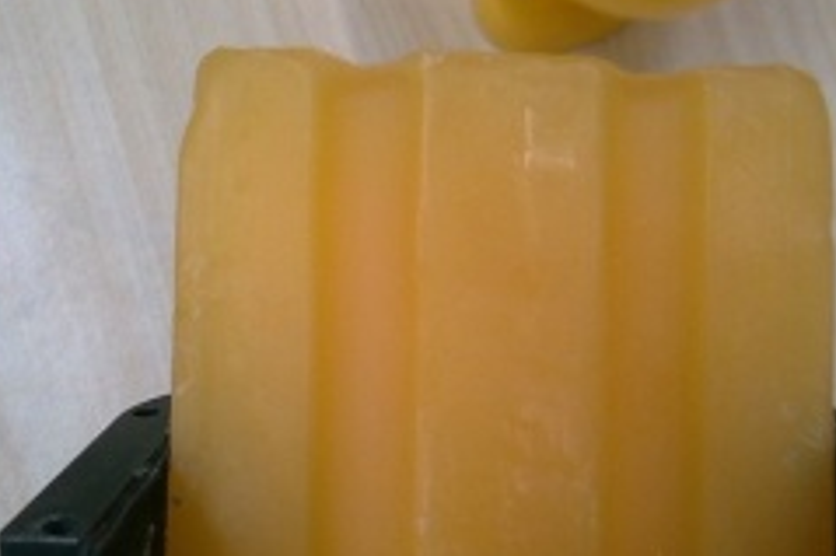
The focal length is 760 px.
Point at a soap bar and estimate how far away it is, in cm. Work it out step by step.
Location: (505, 431)
Edge pixels: (173, 423), (834, 423)
Size in the image = 834 - 173 = 661 px
True size ~ 6.4 cm
Depth = focal length * true size / size in the image = 760 * 6.4 / 661 = 7.4 cm
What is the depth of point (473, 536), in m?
0.070
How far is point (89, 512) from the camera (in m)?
0.066
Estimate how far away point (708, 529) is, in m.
0.072
